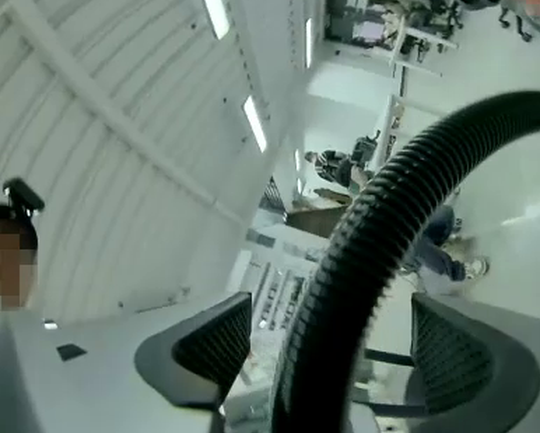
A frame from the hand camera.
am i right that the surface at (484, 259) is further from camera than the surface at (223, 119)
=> No
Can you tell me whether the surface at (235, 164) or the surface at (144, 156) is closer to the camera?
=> surface at (144, 156)
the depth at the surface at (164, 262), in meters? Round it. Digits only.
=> 2.9
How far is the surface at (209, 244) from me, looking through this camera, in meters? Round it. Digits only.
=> 3.9
